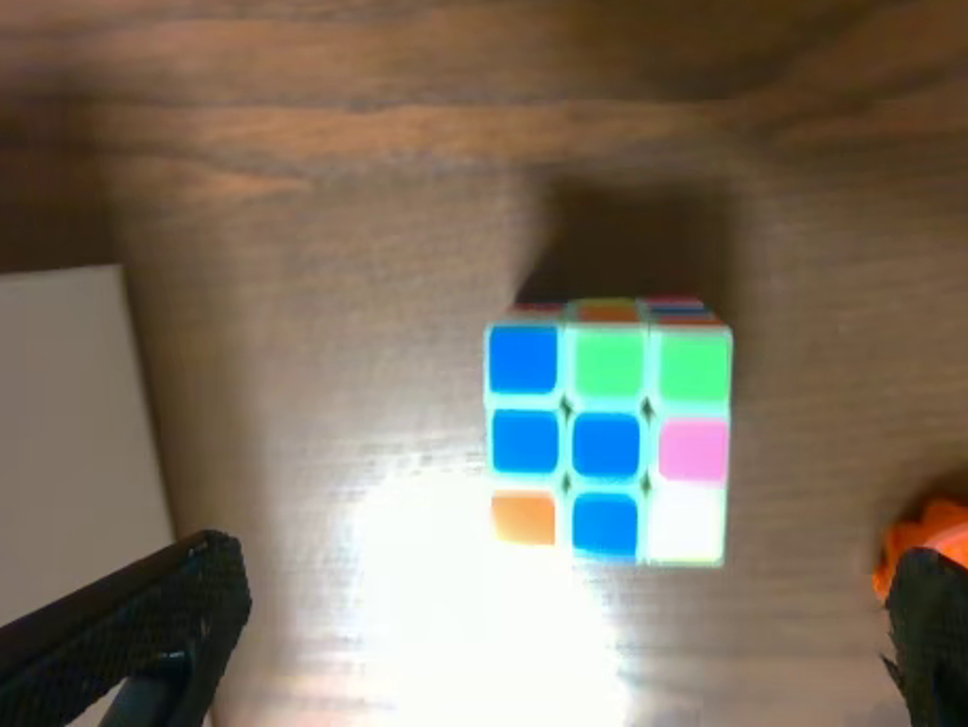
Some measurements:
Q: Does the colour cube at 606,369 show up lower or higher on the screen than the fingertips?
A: Higher.
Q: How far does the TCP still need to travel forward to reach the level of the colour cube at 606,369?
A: 6.5 centimeters.
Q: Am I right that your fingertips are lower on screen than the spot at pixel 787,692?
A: No.
